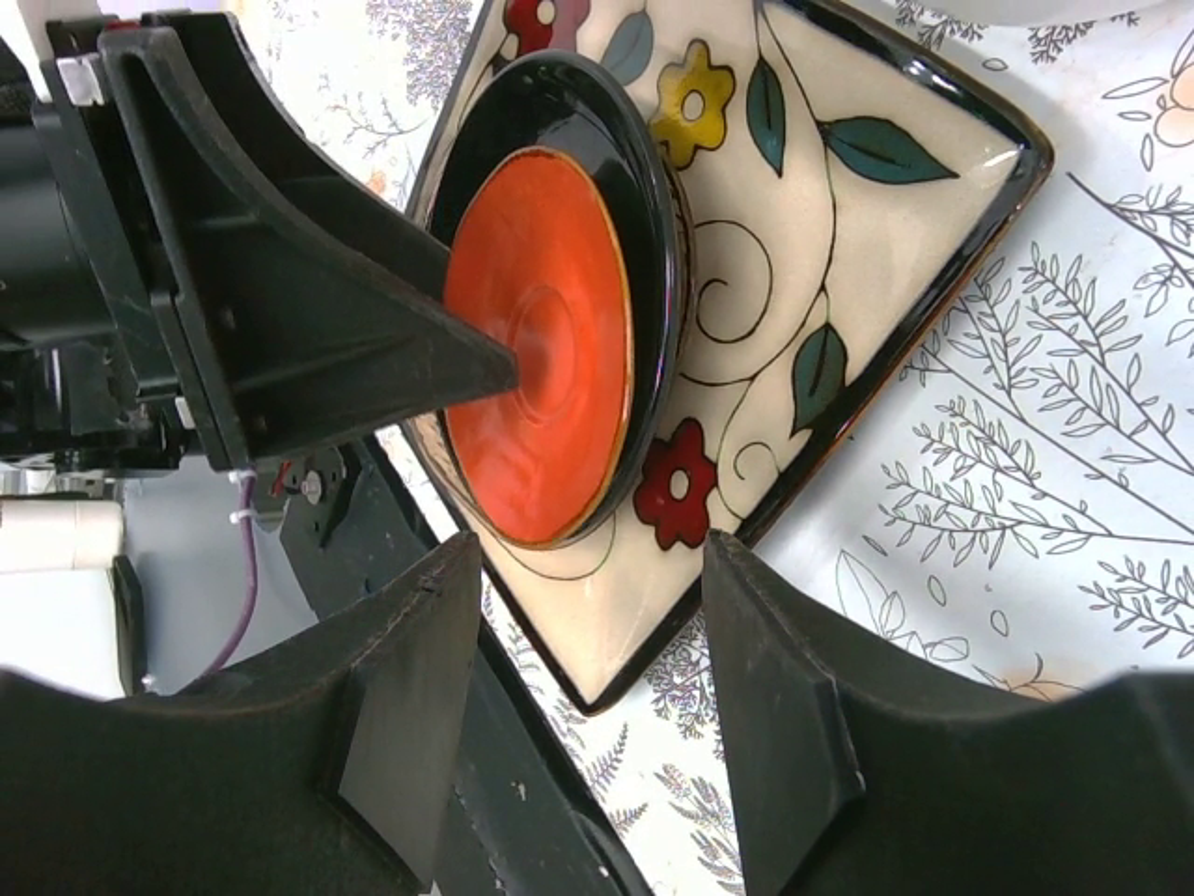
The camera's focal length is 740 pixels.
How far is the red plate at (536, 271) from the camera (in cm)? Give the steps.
Real size ≈ 11.6 cm
Opposite edges: (535, 148), (541, 545)
Size in pixels = sqrt((541 - 535)^2 + (545 - 148)^2) = 397 px
Distance = focal length * real size / size in pixels = 740 * 11.6 / 397 = 21.6 cm
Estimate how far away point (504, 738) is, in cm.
31.9
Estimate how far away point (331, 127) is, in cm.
40.7
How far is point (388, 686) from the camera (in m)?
0.084
